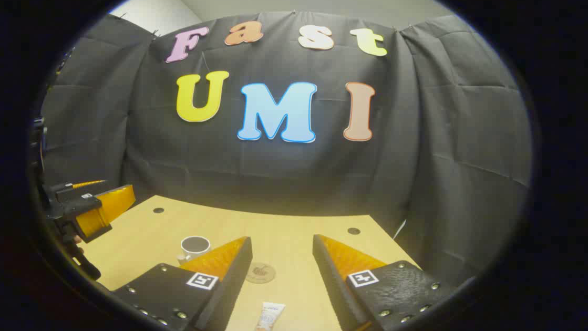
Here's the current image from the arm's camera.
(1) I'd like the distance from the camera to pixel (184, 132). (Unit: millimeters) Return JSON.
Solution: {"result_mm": 713}
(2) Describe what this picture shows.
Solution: A fisheye view shows black and orange gripper fingers over a light wooden table with a mug, a round disc and a small white tube on it, in front of a dark curtain with colourful letters reading "Fast UMI".
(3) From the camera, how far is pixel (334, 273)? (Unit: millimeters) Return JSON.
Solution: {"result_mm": 80}
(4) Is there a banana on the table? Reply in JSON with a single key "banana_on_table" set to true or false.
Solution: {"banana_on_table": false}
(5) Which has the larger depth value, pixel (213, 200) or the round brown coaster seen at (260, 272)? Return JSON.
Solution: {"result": "pixel (213, 200)"}
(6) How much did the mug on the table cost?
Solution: The photo can't show what the mug cost.
